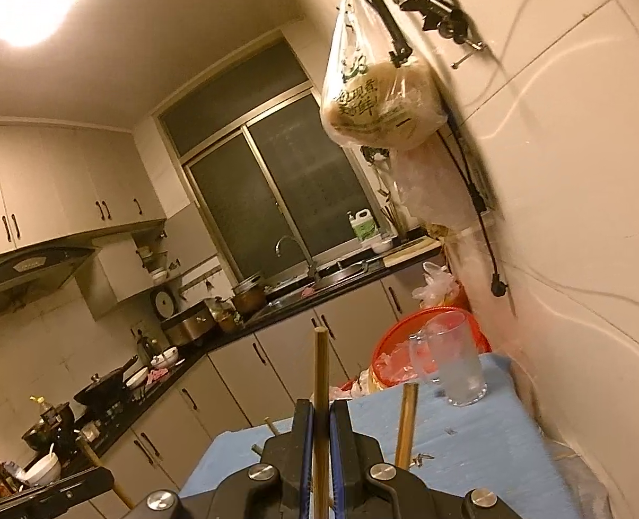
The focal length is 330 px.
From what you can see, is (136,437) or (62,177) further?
(62,177)

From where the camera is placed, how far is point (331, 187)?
216.7 cm

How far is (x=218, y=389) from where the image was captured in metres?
1.717

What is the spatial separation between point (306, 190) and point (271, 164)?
0.313m

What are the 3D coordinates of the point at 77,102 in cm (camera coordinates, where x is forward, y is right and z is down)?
(145.8, -148.0, -109.6)

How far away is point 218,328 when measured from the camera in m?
1.860

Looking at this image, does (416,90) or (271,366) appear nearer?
(416,90)

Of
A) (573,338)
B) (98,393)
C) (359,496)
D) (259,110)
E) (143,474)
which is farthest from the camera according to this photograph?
(259,110)

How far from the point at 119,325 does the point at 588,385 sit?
7.492 ft

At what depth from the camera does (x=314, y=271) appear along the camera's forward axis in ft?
6.462

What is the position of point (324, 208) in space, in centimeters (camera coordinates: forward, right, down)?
(219.1, 3.6, -35.0)

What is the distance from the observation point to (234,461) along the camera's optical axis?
1.929 ft

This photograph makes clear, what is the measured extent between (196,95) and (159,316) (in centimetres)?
169.4

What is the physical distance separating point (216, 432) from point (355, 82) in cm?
170.3

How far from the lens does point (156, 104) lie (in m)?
2.116

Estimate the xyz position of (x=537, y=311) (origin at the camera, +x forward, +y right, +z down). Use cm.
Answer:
(50.5, 40.9, 7.8)

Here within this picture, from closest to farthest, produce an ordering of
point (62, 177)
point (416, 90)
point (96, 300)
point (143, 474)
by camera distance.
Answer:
point (416, 90)
point (143, 474)
point (62, 177)
point (96, 300)

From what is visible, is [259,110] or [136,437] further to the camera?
[259,110]

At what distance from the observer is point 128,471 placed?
90.8cm

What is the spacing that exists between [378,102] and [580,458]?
0.734 m

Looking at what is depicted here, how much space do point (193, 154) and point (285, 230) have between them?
93.5 centimetres

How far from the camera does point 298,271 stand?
7.425 ft

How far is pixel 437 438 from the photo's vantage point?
16.87 inches
